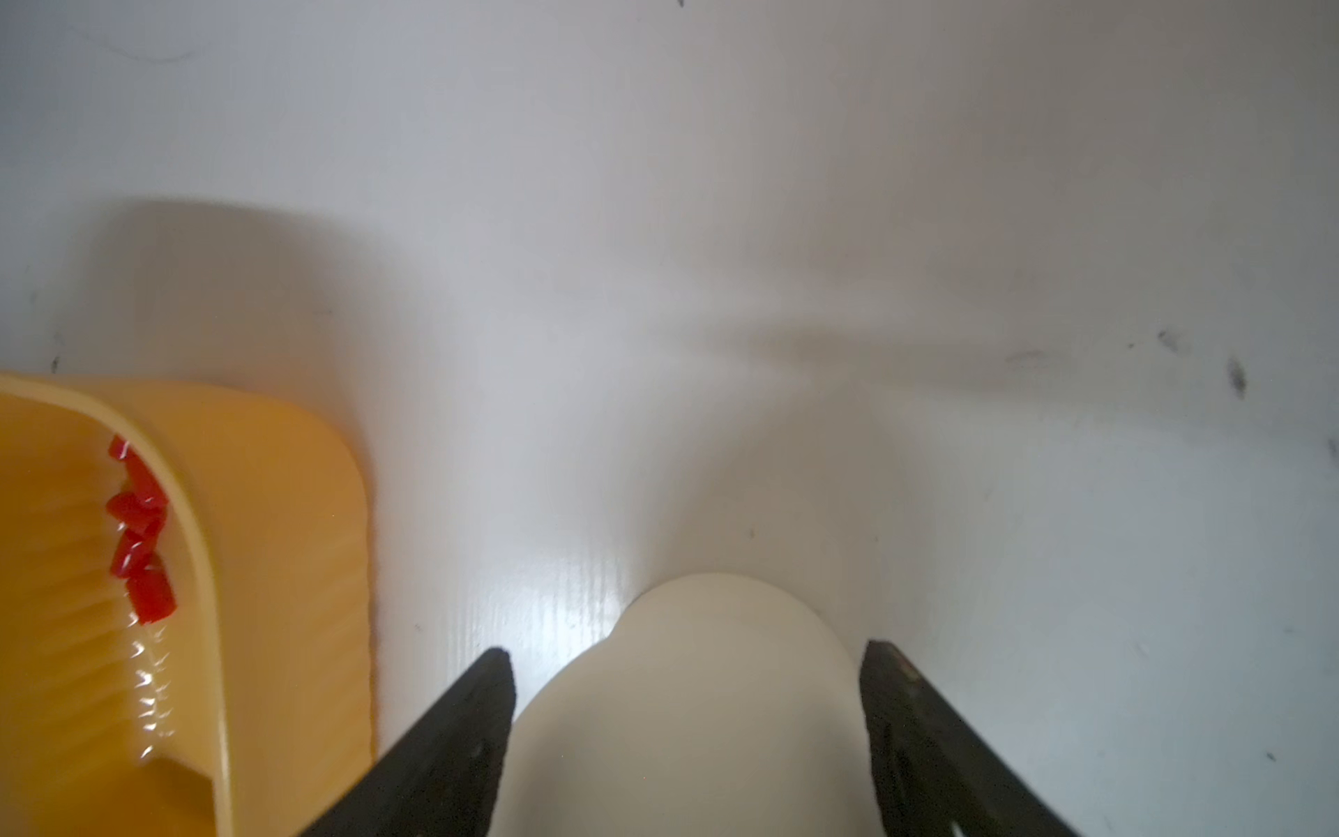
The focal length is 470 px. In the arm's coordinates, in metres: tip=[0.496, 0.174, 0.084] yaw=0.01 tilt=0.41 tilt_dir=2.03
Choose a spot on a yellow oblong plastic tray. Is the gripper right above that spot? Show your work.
Yellow oblong plastic tray: pixel (169, 722)
Going straight down, the gripper lands at: (721, 541)
Error right in the picture ≈ -0.278 m
Error up in the picture ≈ -0.112 m
Picture right, in the arm's axes = (cos(yaw), sin(yaw)) = (cos(0.01), sin(0.01)) = (1.000, 0.010)
Picture up, in the arm's axes = (-sin(yaw), cos(yaw)) = (-0.010, 1.000)
Move = error right * picture right + error up * picture up = -0.278 * (1.000, 0.010) + (-0.112) * (-0.010, 1.000) = (-0.277, -0.115) m
New position = tip + move = (0.496, 0.174) + (-0.277, -0.115) = (0.219, 0.059) m
Distance to move = sqrt((-0.277)^2 + (-0.115)^2) = 0.300 m
Lined up (within 0.02 m)? 0.300 >= 0.02, so no
